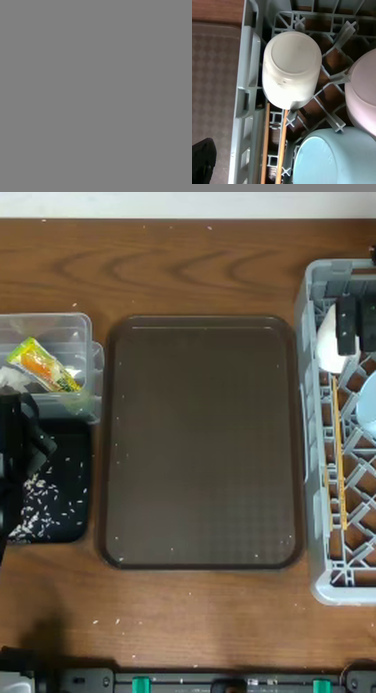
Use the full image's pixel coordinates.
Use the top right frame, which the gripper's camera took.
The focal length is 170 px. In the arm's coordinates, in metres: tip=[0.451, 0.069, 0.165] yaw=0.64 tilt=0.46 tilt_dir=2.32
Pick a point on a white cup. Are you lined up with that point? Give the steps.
White cup: pixel (291, 69)
Spot straight below the gripper: (299, 117)
Error right in the image: about -0.006 m
Error up in the image: about 0.058 m
Image right, in the arm's axes = (cos(yaw), sin(yaw)) = (cos(0.64), sin(0.64)) = (0.802, 0.597)
Image up, in the arm's axes = (-sin(yaw), cos(yaw)) = (-0.597, 0.802)
Move = error right * image right + error up * image up = -0.006 * (0.802, 0.597) + 0.058 * (-0.597, 0.802) = (-0.039, 0.043) m
New position = tip + move = (0.451, 0.069) + (-0.039, 0.043) = (0.412, 0.112) m
Length of the move = sqrt((-0.039)^2 + 0.043^2) = 0.058 m
Lined up (within 0.02 m)? 0.058 >= 0.02, so no
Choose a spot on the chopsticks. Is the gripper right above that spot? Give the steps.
Chopsticks: pixel (283, 143)
Spot straight below the gripper: (299, 117)
Error right in the image: about -0.024 m
Error up in the image: about -0.038 m
Image right, in the arm's axes = (cos(yaw), sin(yaw)) = (cos(0.64), sin(0.64)) = (0.802, 0.597)
Image up, in the arm's axes = (-sin(yaw), cos(yaw)) = (-0.597, 0.802)
Move = error right * image right + error up * image up = -0.024 * (0.802, 0.597) + (-0.038) * (-0.597, 0.802) = (0.003, -0.045) m
New position = tip + move = (0.451, 0.069) + (0.003, -0.045) = (0.454, 0.024) m
Length of the move = sqrt(0.003^2 + (-0.045)^2) = 0.045 m
Lined up (within 0.02 m)? 0.045 >= 0.02, so no
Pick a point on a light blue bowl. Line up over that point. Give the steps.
Light blue bowl: pixel (336, 158)
Spot straight below the gripper: (299, 117)
Error right in the image: about 0.036 m
Error up in the image: about -0.025 m
Image right, in the arm's axes = (cos(yaw), sin(yaw)) = (cos(0.64), sin(0.64)) = (0.802, 0.597)
Image up, in the arm's axes = (-sin(yaw), cos(yaw)) = (-0.597, 0.802)
Move = error right * image right + error up * image up = 0.036 * (0.802, 0.597) + (-0.025) * (-0.597, 0.802) = (0.044, 0.001) m
New position = tip + move = (0.451, 0.069) + (0.044, 0.001) = (0.495, 0.070) m
Length of the move = sqrt(0.044^2 + 0.001^2) = 0.044 m
Lined up before the move (within 0.02 m)? 0.044 >= 0.02, so no
